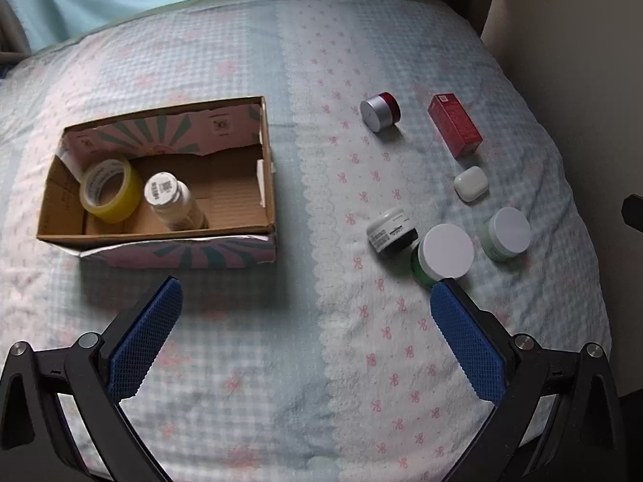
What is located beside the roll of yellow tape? A white bottle is located beside the roll of yellow tape.
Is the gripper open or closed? The gripper is open.
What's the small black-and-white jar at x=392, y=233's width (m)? 0.053 metres
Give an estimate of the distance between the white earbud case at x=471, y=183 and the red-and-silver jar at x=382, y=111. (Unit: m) 0.163 metres
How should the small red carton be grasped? Gently, by its opposite long sides.
